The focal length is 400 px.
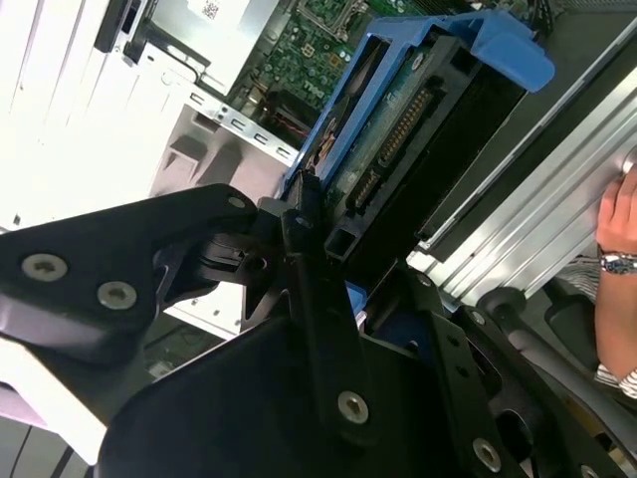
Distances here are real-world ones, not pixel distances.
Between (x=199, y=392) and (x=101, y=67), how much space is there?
20.54 inches

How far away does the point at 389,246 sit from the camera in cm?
12.6

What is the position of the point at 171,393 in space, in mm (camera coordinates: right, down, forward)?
(-22, 24, 60)

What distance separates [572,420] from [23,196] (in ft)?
2.187

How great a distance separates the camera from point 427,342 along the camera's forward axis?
94 millimetres

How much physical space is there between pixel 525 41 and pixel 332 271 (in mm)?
73

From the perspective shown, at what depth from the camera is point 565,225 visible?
58.1 cm

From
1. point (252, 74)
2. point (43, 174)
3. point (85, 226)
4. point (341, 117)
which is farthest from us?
point (43, 174)

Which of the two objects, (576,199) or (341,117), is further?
(576,199)

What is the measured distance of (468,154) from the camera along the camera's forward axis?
0.111 meters

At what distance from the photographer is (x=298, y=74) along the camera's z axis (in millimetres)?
454

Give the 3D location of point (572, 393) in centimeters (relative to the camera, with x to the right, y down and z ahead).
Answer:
(36.4, 22.2, 55.4)

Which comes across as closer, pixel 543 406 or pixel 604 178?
pixel 543 406

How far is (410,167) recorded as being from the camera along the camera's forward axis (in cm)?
11.4

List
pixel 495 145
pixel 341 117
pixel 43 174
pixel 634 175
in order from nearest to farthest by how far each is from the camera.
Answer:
pixel 341 117 < pixel 495 145 < pixel 634 175 < pixel 43 174

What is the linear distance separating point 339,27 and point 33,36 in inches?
13.87

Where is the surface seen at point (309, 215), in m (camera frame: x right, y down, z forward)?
(-0.002, -0.007, 0.124)

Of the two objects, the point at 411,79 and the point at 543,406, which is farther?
the point at 411,79

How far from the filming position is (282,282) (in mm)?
98

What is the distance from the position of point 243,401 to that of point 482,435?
0.145ft

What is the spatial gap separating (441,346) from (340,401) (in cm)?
3.6

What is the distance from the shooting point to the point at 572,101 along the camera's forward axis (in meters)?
0.324

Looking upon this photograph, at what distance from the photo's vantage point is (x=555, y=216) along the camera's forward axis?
0.574 meters
